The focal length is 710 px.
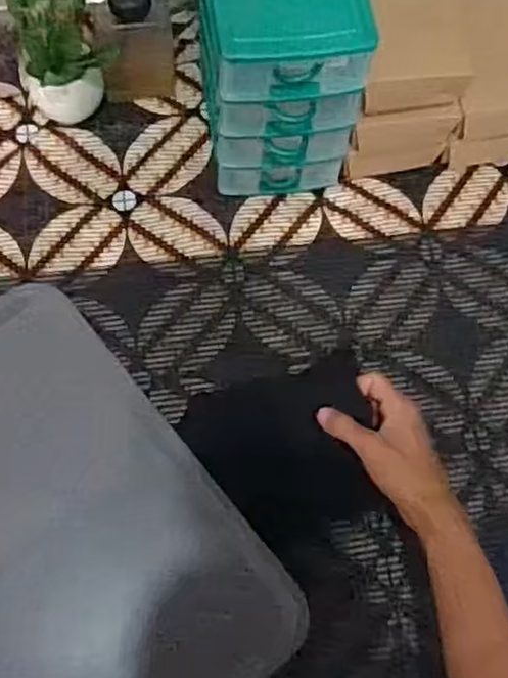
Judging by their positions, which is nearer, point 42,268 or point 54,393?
point 54,393

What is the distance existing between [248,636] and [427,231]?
0.466m

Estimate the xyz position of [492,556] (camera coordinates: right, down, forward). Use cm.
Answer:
(21.8, 20.1, 64.8)

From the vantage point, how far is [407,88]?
2.346ft

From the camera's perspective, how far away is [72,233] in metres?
0.757

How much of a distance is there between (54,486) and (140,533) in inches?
3.03

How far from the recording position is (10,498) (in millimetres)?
541

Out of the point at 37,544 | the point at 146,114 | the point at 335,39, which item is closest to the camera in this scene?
the point at 37,544

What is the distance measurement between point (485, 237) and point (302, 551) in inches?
15.73

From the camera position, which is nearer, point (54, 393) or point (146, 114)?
point (54, 393)

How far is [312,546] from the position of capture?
62.8 centimetres

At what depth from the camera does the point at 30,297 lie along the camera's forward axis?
0.587 metres

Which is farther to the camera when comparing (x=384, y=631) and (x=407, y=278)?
(x=407, y=278)

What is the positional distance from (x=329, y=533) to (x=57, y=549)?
0.782 feet

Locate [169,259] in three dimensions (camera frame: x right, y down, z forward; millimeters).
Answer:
(-90, -83, 750)

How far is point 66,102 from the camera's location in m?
0.793

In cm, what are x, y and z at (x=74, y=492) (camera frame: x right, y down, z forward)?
(-14.2, 12.2, 54.9)

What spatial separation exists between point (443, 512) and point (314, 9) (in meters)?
0.421

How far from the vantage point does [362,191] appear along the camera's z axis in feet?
2.632

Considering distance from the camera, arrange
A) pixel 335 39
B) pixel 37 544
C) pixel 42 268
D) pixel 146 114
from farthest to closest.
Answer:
pixel 146 114 > pixel 42 268 > pixel 335 39 > pixel 37 544

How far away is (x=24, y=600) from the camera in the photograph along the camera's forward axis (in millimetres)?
522

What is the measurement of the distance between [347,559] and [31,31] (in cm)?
59.9

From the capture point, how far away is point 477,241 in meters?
0.783
